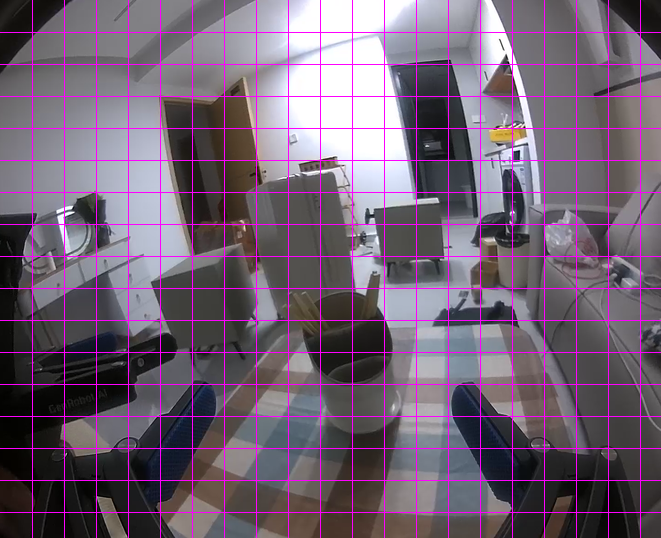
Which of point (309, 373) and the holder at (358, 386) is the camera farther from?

Point (309, 373) is further.

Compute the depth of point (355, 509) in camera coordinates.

237 mm from the camera.

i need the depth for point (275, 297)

1459 mm or so.

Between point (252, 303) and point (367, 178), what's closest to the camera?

Point (252, 303) is closest.

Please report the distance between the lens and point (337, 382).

It's about 321 mm away.

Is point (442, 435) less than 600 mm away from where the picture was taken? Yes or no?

Yes.

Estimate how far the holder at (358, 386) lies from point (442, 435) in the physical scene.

~145 mm

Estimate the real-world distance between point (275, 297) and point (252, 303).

About 142 mm.

